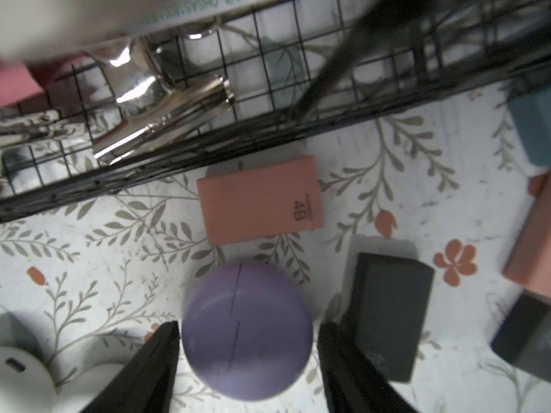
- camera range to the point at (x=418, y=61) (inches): 3.3
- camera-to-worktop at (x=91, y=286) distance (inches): 3.8
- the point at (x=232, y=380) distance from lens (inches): 3.2
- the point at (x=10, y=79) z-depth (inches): 2.2
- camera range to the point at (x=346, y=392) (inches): 2.9
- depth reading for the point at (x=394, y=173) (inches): 3.7
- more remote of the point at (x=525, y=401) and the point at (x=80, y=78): point at (x=525, y=401)
